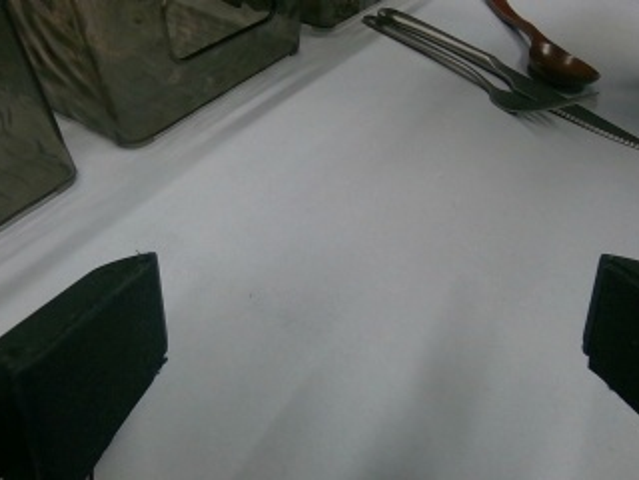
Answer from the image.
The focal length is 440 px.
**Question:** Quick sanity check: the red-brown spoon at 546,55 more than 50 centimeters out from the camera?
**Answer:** No.

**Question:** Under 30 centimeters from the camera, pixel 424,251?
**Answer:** Yes.

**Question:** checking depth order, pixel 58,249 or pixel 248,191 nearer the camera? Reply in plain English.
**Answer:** Pixel 58,249, I think.

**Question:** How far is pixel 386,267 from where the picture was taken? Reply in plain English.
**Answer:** The depth is 17.7 centimeters.

